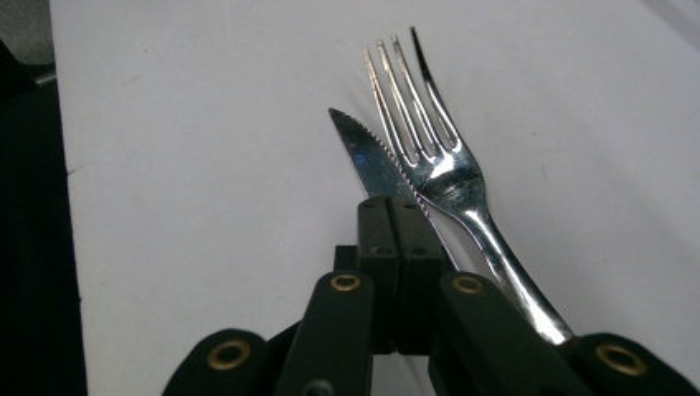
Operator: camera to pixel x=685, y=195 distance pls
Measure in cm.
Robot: I'd say 11 cm.
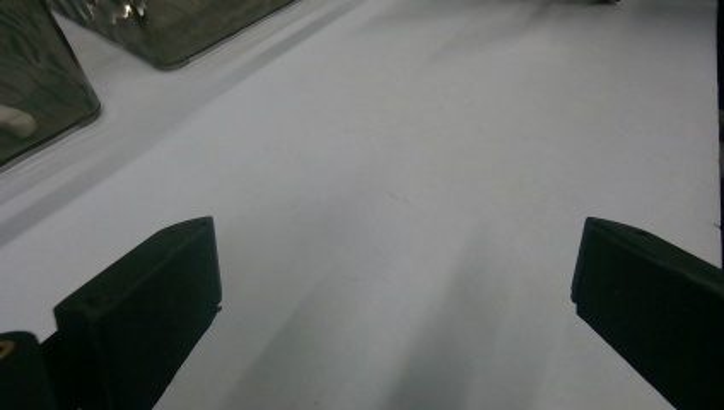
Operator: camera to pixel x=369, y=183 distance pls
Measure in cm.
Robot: I'd say 16 cm.
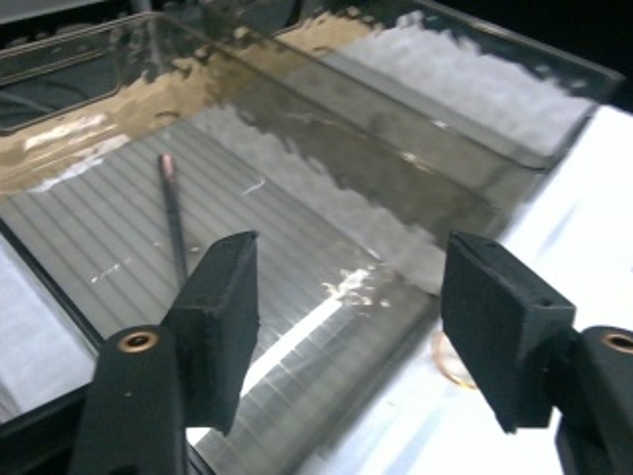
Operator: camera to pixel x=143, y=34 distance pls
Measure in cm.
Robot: I'd say 28 cm.
